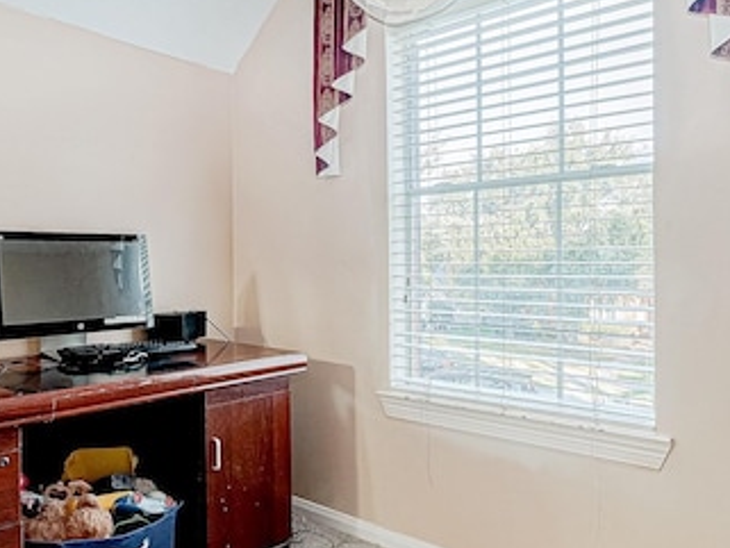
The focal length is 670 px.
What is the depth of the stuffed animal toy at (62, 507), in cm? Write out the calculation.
Edges: (23, 519), (113, 519)
True size ≈ 27.6 cm
Size in pixels = 113 − 23 = 90 px
Depth = focal length × true size / size in pixels = 670 × 27.6 / 90 = 205.5 cm
